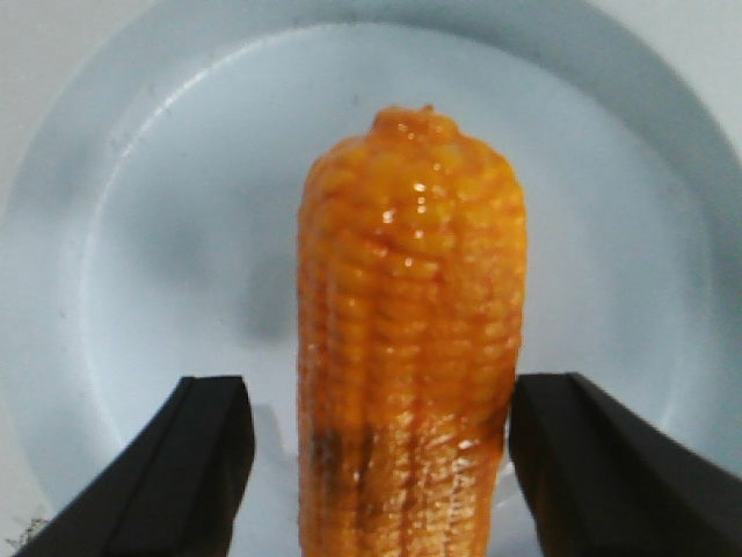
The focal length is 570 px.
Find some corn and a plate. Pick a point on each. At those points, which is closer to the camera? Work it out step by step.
Corn: pixel (410, 325), depth ≈ 9.3 cm
Plate: pixel (174, 232), depth ≈ 14.7 cm
Compare the depths: 9.3 < 14.7
Answer: corn
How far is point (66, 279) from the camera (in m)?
0.15
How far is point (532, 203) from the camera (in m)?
0.13
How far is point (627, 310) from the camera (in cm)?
13.5
